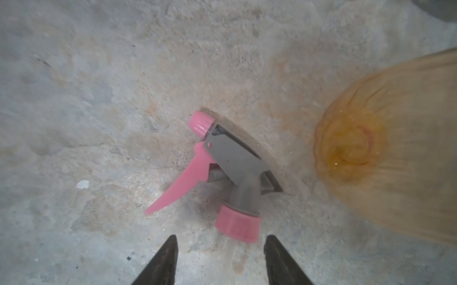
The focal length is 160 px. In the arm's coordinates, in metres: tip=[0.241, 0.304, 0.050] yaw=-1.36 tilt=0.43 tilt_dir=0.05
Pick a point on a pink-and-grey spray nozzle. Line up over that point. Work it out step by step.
Pink-and-grey spray nozzle: pixel (230, 170)
Spot straight below the gripper: (219, 215)
Offset right in the picture ≈ 0.006 m
Offset up in the picture ≈ 0.038 m
Picture right, in the arm's axes = (cos(yaw), sin(yaw)) = (cos(-1.36), sin(-1.36)) = (0.209, -0.978)
Picture up, in the arm's axes = (-sin(yaw), cos(yaw)) = (0.978, 0.209)
Move = offset right × picture right + offset up × picture up = 0.006 × (0.209, -0.978) + 0.038 × (0.978, 0.209) = (0.038, 0.002) m
Target = tip + move = (0.241, 0.304) + (0.038, 0.002) = (0.279, 0.306) m
Length of the move = √(0.038² + 0.002²) = 0.038 m
Lined up to begin with (within 0.02 m)? 0.038 ≥ 0.02, so no
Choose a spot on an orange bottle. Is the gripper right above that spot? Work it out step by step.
Orange bottle: pixel (395, 160)
Spot straight below the gripper: (219, 215)
Offset right in the picture ≈ 0.153 m
Offset up in the picture ≈ 0.042 m
Picture right, in the arm's axes = (cos(yaw), sin(yaw)) = (cos(-1.36), sin(-1.36)) = (0.209, -0.978)
Picture up, in the arm's axes = (-sin(yaw), cos(yaw)) = (0.978, 0.209)
Move = offset right × picture right + offset up × picture up = 0.153 × (0.209, -0.978) + 0.042 × (0.978, 0.209) = (0.073, -0.141) m
Target = tip + move = (0.241, 0.304) + (0.073, -0.141) = (0.314, 0.163) m
Length of the move = √(0.073² + (-0.141)²) = 0.159 m
Lined up (within 0.02 m)? 0.159 ≥ 0.02, so no
